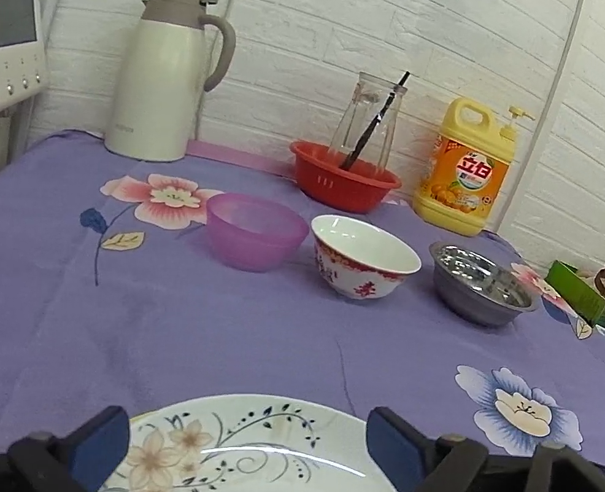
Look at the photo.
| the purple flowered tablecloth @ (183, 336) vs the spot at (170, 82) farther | the spot at (170, 82) |
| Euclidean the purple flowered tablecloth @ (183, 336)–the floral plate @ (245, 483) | 13.3 centimeters |
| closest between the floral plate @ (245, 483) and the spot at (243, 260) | the floral plate @ (245, 483) |
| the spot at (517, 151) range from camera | 89.6 centimeters |
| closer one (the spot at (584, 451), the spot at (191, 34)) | the spot at (584, 451) |
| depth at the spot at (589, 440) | 34.6 centimeters |
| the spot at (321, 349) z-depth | 34.8 centimeters |
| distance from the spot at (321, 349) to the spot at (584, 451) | 26.6 centimeters |
